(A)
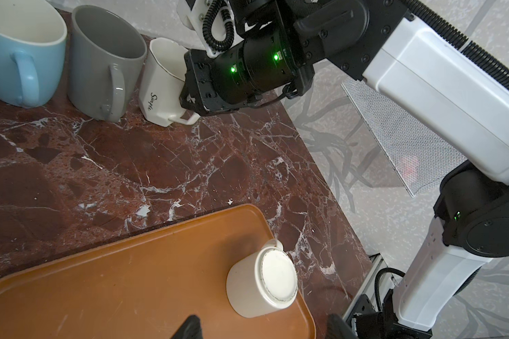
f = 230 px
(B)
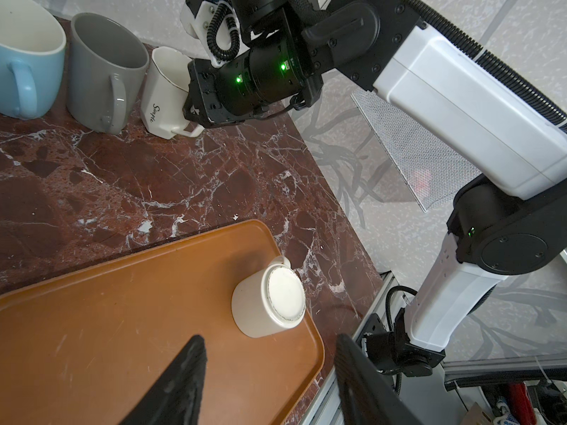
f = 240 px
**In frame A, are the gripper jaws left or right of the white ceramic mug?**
right

